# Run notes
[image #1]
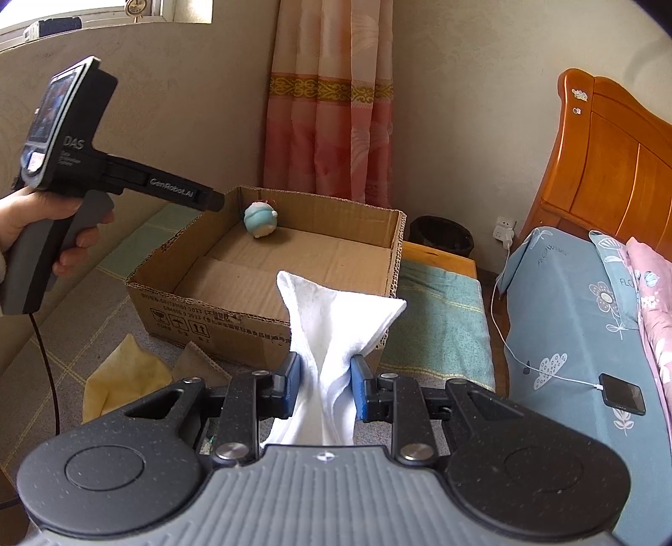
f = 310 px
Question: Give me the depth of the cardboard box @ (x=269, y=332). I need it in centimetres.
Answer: approx. 24.8 cm

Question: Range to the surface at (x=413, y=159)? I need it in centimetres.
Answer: approx. 110.7 cm

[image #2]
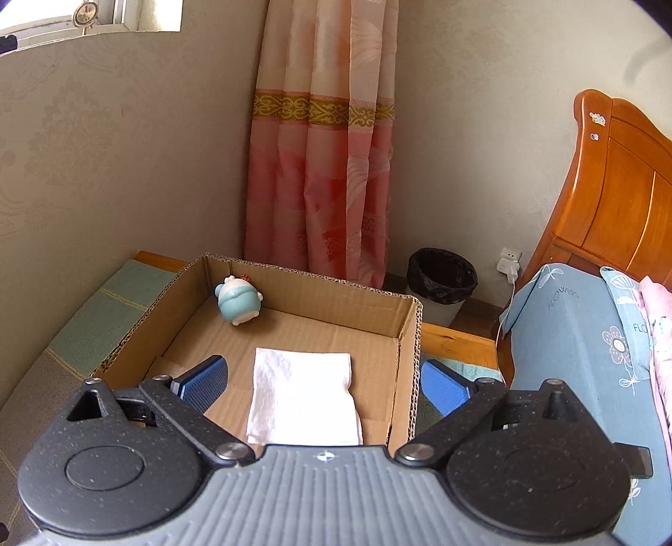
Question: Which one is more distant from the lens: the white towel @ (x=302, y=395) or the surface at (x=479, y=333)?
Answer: the surface at (x=479, y=333)

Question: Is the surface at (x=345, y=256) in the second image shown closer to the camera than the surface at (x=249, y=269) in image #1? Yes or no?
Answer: no

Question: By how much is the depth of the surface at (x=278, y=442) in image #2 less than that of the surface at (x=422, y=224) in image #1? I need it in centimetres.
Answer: 95.0 cm

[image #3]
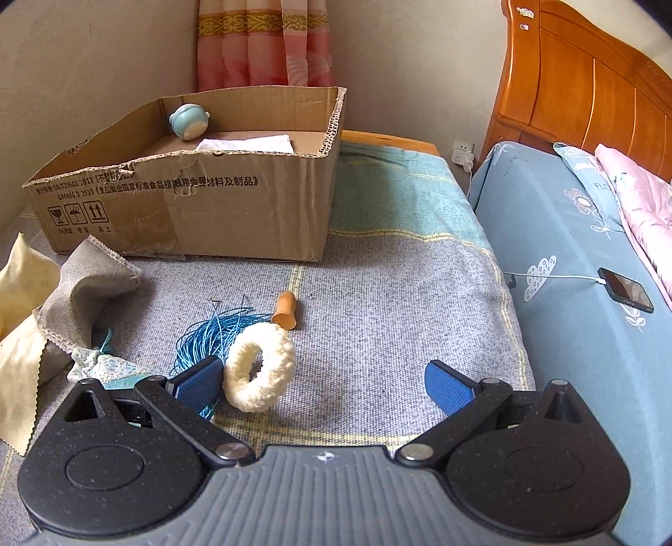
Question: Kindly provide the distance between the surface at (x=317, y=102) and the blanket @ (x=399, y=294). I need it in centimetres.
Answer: approx. 27.6 cm

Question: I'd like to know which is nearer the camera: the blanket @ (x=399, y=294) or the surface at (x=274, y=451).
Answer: the surface at (x=274, y=451)

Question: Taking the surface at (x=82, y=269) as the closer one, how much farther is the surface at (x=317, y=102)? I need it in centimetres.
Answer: approx. 18.7 cm

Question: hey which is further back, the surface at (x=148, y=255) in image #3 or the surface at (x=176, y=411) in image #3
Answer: the surface at (x=148, y=255) in image #3

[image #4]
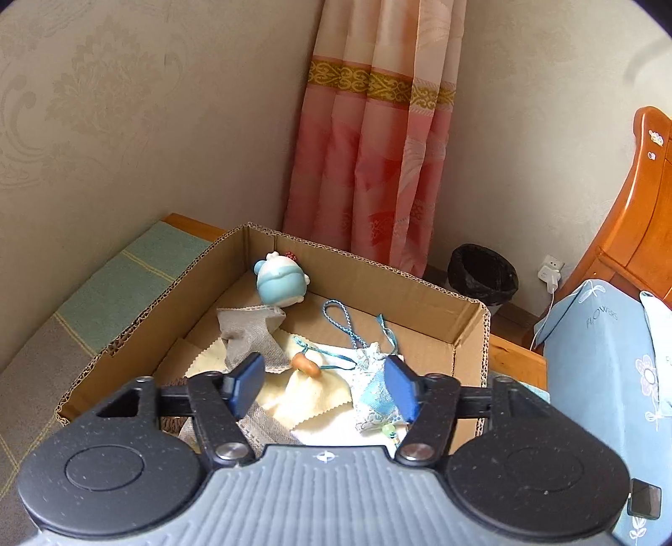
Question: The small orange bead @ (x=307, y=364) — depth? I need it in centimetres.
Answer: approx. 22.8 cm

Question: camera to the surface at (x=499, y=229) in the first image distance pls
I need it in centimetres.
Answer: approx. 114.3 cm

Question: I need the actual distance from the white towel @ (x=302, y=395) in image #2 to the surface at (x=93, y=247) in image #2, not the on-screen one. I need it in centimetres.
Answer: approx. 36.0 cm

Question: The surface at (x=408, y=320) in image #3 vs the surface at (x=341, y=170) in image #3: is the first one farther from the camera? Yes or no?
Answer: no

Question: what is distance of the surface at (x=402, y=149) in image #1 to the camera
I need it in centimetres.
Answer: approx. 109.4 cm

